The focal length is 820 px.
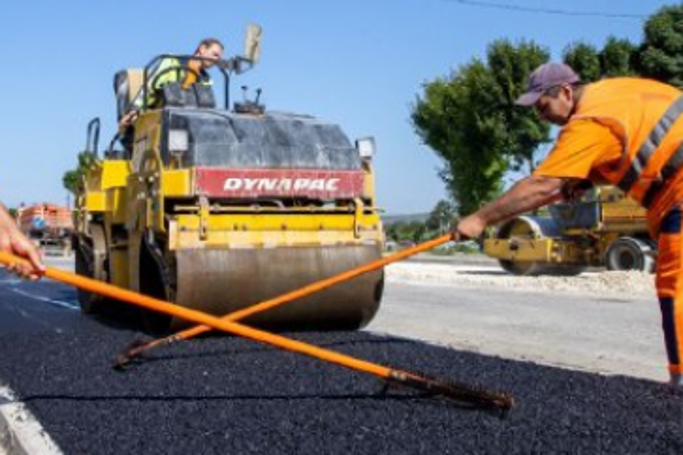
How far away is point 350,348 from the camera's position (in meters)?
5.10

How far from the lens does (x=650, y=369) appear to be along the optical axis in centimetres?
582

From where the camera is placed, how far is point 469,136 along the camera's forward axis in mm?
28872

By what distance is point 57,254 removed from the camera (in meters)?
26.2

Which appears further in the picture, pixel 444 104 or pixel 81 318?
pixel 444 104

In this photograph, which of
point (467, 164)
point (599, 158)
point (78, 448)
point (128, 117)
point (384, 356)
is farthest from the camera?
point (467, 164)

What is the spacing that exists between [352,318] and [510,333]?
2.43 m

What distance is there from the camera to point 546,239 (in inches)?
654

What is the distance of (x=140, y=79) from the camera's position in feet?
24.3

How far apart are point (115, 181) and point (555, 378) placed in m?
4.07

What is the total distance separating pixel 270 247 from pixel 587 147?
2555 mm

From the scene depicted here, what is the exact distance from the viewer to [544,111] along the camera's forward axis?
389 cm

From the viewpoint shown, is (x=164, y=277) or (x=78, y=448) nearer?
(x=78, y=448)

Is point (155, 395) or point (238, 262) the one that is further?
point (238, 262)

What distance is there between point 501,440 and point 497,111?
25470 millimetres

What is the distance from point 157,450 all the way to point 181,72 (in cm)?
460

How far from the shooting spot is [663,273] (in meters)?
3.65

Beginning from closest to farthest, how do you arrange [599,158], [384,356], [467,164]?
[599,158] → [384,356] → [467,164]

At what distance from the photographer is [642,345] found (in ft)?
24.2

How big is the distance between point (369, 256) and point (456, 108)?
936 inches

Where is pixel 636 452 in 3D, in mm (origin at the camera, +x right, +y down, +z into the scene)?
(884, 686, 2880)

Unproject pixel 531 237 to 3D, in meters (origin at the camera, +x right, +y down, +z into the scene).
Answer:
(3.52, 0.14, 16.99)

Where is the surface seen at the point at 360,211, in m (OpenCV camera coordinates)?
(0.11, -0.13, 6.18)
